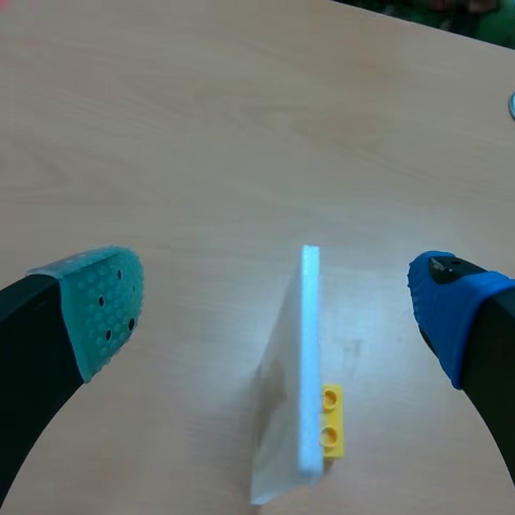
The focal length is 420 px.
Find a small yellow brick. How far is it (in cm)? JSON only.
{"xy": [330, 420], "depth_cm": 19.8}
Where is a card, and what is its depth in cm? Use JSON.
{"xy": [292, 386], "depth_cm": 11.2}
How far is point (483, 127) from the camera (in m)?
0.361
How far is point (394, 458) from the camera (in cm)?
21.0
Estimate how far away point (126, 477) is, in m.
0.184
